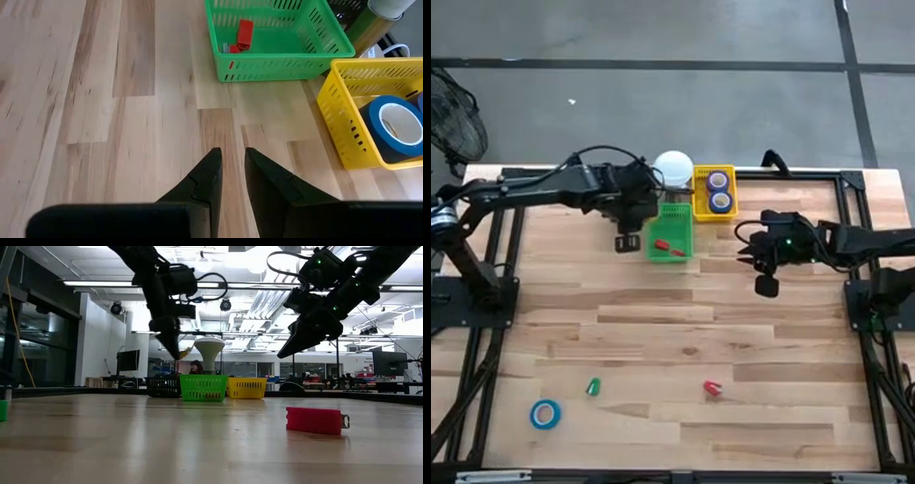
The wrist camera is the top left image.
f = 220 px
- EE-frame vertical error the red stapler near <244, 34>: 61 mm up
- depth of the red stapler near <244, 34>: 267 mm
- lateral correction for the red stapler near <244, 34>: right
